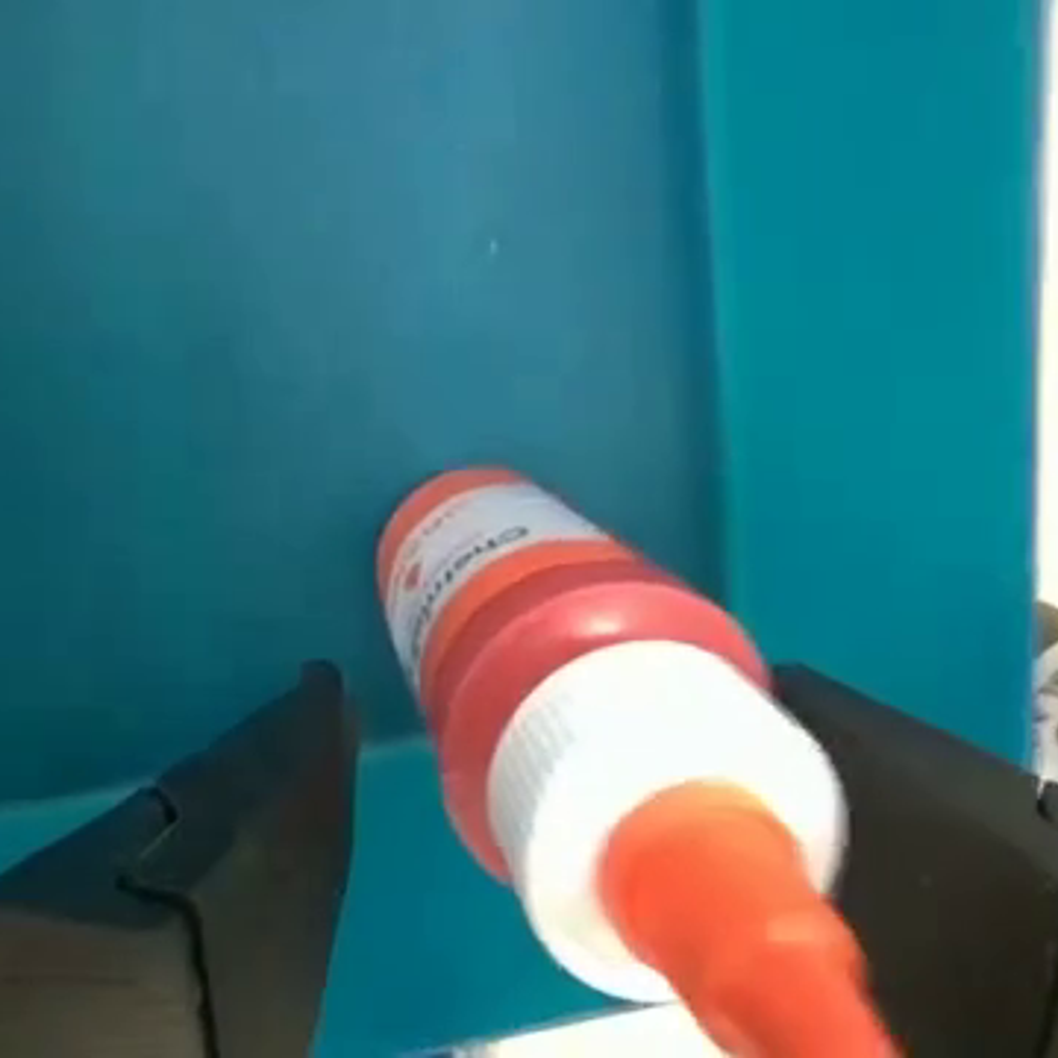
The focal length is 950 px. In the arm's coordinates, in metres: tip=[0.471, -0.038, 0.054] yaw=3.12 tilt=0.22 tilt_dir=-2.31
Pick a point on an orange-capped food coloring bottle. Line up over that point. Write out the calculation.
Orange-capped food coloring bottle: pixel (639, 783)
Spot straight below the gripper: (563, 696)
Error right in the image ≈ -0.003 m
Error up in the image ≈ 0.007 m (measured in the arm's xy plane; from this camera angle, the point appears below the landing spot)
Image right, in the arm's axes = (cos(yaw), sin(yaw)) = (cos(3.12), sin(3.12)) = (-1.000, 0.022)
Image up, in the arm's axes = (-sin(yaw), cos(yaw)) = (-0.022, -1.000)
Move = error right × image right + error up × image up = -0.003 × (-1.000, 0.022) + 0.007 × (-0.022, -1.000) = (0.003, -0.007) m
Target = tip + move = (0.471, -0.038) + (0.003, -0.007) = (0.474, -0.045) m
Distance to move = √(0.003² + (-0.007)²) = 0.008 m
Already lined up (within 0.02 m)? 0.008 < 0.02, so yes
